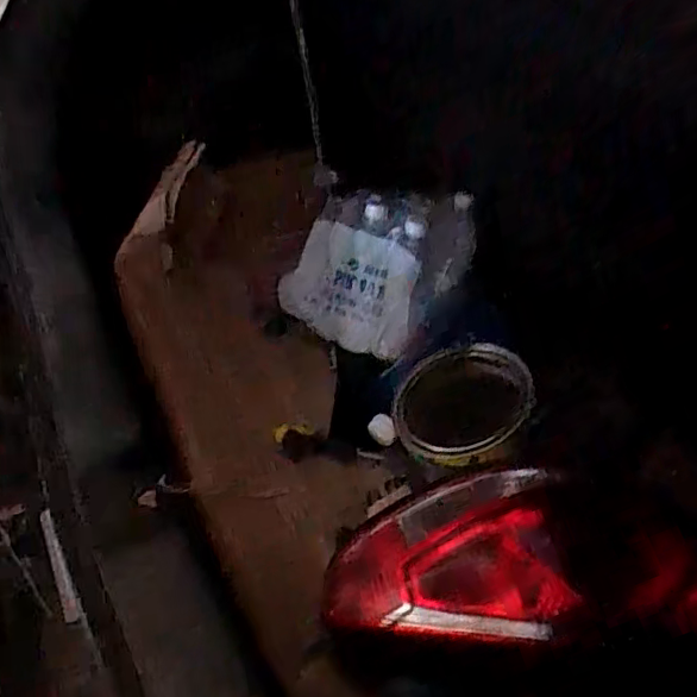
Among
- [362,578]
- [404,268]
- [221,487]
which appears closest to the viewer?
[362,578]

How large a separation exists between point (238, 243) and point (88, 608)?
2.020 ft

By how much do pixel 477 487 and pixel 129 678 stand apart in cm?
39.8

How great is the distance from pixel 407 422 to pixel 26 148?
74.5 centimetres

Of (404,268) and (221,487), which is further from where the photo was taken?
(404,268)

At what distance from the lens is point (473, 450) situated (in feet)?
2.289

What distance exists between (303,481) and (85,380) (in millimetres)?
403

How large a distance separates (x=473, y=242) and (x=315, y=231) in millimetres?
252

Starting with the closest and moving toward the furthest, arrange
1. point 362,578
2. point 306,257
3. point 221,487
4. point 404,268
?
point 362,578 < point 221,487 < point 404,268 < point 306,257

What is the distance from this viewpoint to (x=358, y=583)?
65.0 centimetres

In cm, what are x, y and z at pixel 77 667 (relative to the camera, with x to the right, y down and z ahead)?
(-35.1, 41.4, 86.5)

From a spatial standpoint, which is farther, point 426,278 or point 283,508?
point 426,278

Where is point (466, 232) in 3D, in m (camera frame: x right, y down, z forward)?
(0.165, -0.162, 0.932)

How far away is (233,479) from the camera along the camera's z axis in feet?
2.753

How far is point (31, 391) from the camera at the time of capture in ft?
3.259

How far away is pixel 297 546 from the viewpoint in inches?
33.28

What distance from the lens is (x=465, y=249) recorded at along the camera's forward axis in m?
0.932

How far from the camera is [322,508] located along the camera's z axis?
851 mm

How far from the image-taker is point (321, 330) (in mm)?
1018

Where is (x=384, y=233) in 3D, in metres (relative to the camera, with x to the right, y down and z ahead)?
(0.050, -0.159, 0.924)

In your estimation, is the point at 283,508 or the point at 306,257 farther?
the point at 306,257

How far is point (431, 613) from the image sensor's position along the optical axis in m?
0.605

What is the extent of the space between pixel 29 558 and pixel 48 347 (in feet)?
0.995
